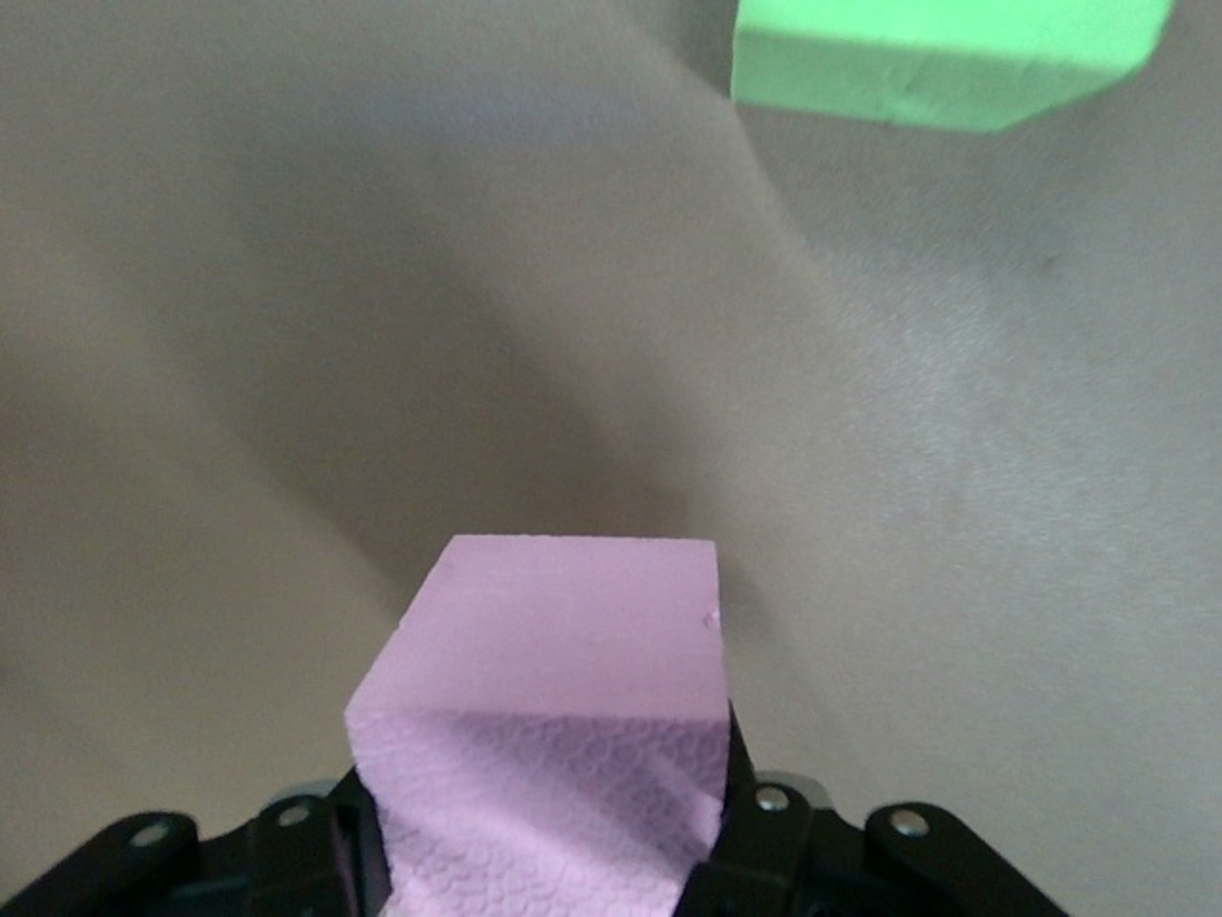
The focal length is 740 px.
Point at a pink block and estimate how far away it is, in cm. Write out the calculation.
Location: (541, 711)
Endpoints: (348, 726), (728, 726)
Size in the image = 728 − 348 = 380 px
True size ≈ 5.8 cm
Depth = focal length × true size / size in the image = 740 × 5.8 / 380 = 11.3 cm
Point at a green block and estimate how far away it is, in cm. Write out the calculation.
Location: (965, 65)
Endpoints: (734, 65), (1140, 65)
Size in the image = 1140 − 734 = 406 px
True size ≈ 6.5 cm
Depth = focal length × true size / size in the image = 740 × 6.5 / 406 = 11.8 cm
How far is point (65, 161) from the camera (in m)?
0.193
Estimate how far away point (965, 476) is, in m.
0.180
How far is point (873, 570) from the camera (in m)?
0.190
